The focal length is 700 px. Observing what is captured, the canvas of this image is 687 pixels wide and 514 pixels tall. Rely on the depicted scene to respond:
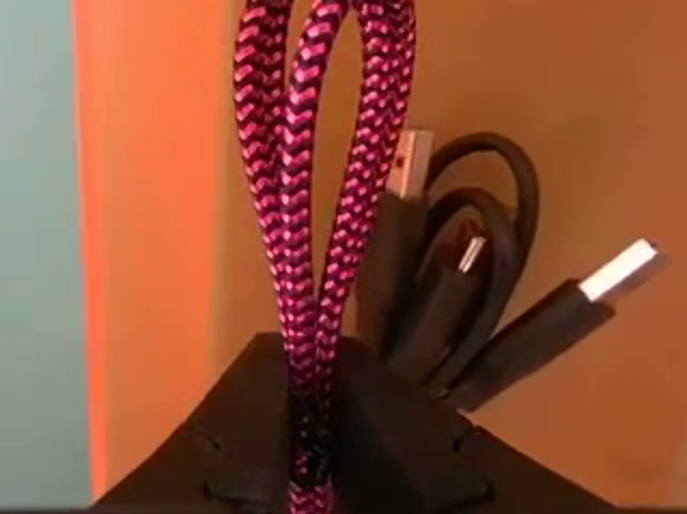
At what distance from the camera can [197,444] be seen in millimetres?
68

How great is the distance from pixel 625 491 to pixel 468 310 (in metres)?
0.083

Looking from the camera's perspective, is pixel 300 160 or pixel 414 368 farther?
pixel 414 368

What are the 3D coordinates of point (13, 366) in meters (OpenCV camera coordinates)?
(-0.083, 0.028, 0.166)

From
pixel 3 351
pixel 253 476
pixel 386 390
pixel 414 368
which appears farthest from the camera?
pixel 3 351

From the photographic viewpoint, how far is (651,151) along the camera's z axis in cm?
15.2

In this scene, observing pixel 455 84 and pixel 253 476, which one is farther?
pixel 455 84

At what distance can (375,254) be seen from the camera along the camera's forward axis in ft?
0.409

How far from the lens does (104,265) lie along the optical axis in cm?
16.1

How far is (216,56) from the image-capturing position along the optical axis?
0.143 meters

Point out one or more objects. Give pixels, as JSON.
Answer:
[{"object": "red cable", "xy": [319, 173]}, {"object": "bin", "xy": [175, 106]}]

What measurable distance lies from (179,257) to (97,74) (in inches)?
1.77

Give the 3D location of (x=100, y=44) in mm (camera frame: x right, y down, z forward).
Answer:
(-53, -46, 144)

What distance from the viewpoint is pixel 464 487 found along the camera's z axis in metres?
0.064

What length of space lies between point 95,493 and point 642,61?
0.537 ft

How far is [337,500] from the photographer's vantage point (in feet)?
0.297

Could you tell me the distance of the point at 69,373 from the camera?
0.169 metres

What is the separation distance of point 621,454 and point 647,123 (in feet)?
0.251
